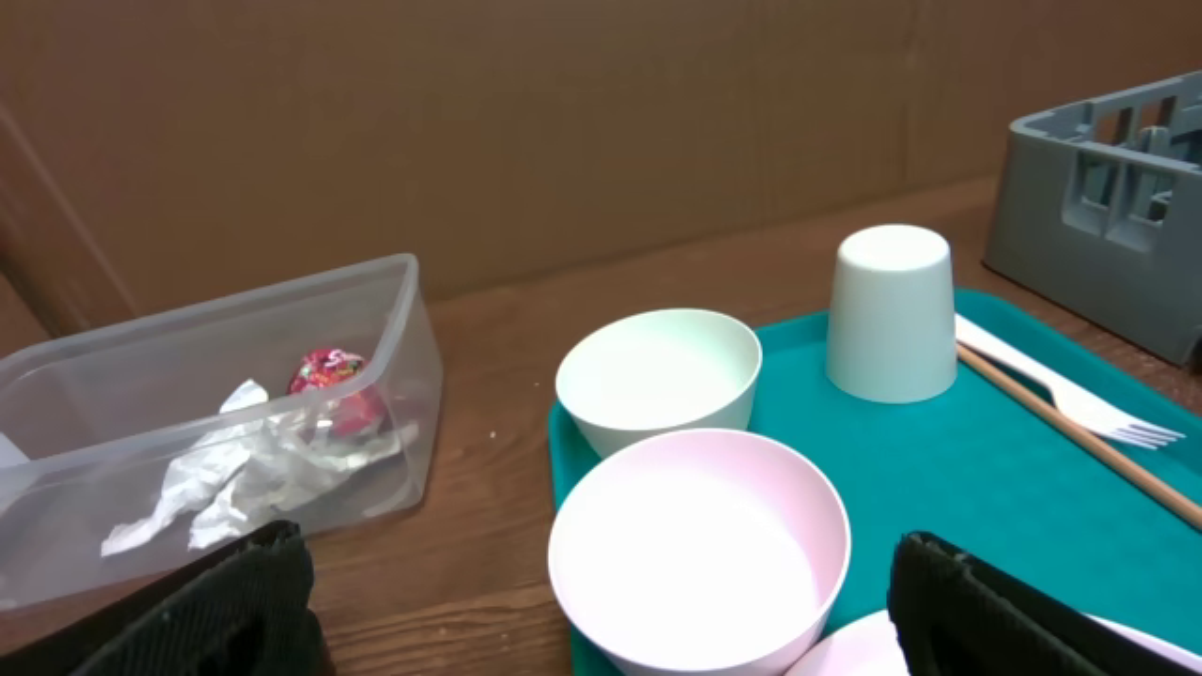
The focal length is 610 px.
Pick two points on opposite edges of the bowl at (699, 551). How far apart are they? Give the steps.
Physical span ≈ 11.7 cm
Edge pixels: (549, 552), (849, 552)
Apparent span = 849 - 549 = 300 px
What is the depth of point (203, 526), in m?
0.346
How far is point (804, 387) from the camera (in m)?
0.381
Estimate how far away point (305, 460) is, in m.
0.329
